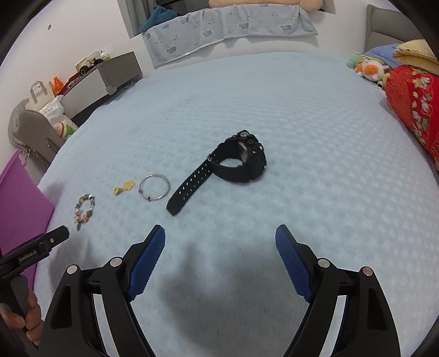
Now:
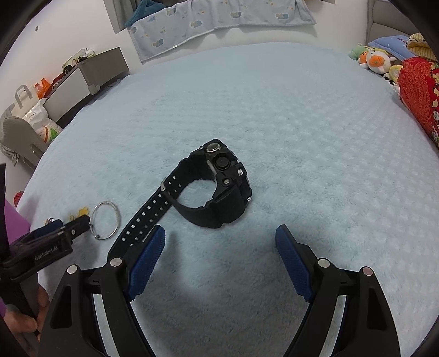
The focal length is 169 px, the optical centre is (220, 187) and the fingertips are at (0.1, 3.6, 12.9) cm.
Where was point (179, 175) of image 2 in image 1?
[217, 153]
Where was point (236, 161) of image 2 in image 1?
[257, 142]
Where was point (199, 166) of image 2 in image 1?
[231, 149]
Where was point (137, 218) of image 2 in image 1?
[186, 182]
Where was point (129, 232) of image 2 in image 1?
[181, 192]
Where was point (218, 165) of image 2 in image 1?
[248, 143]
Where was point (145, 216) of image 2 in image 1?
[192, 181]
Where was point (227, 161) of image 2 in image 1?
[253, 141]
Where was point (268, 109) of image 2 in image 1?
[274, 114]
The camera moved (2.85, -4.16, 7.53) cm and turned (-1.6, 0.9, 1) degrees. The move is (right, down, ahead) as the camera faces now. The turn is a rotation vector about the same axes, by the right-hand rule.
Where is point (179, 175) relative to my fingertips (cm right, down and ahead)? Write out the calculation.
In image 1: (217, 153)
Lens distortion: small
Without the rotation = (217, 153) rotated by (1.6, -0.9, -1) degrees = (214, 148)
Disparity in x = 214 - 179 = 35 px
Pixels from centre = 214 - 220 = -6 px
Depth = (focal length * move right - pixels from centre * move ahead) / disparity = (169 * 2.85 - (-6) * 7.53) / 35 = (481.65 - (-45.18)) / 35 = 526.83 / 35 = 15.1 cm
Right of the camera = (x - centre x) * depth / focal length = (179 - 220) * 15.1 / 169 = -3.7 cm
Down from the camera = (y - centre y) * depth / focal length = (175 - 187) * 15.1 / 169 = -1.1 cm
From the fingertips = (right, down, depth) - fingertips = (-3.7, -1.1, 15.1) - (0.1, 3.6, 12.9) = (-3.8, -4.7, 2.2) cm
Between the fingers? no
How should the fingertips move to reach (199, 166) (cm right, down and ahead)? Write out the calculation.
In image 1: (231, 149)
Lens distortion: small
Without the rotation = (231, 149) rotated by (1.6, -0.9, -1) degrees = (228, 144)
Disparity in x = 228 - 199 = 29 px
Pixels from centre = 228 - 220 = 8 px
Depth = (focal length * move right - pixels from centre * move ahead) / disparity = (169 * 2.85 - 8 * 7.53) / 29 = (481.65 - 60.24) / 29 = 421.41 / 29 = 14.5 cm
Right of the camera = (x - centre x) * depth / focal length = (199 - 220) * 14.5 / 169 = -1.8 cm
Down from the camera = (y - centre y) * depth / focal length = (166 - 187) * 14.5 / 169 = -1.8 cm
From the fingertips = (right, down, depth) - fingertips = (-1.8, -1.8, 14.5) - (0.1, 3.6, 12.9) = (-1.9, -5.4, 1.6) cm
Between the fingers? no
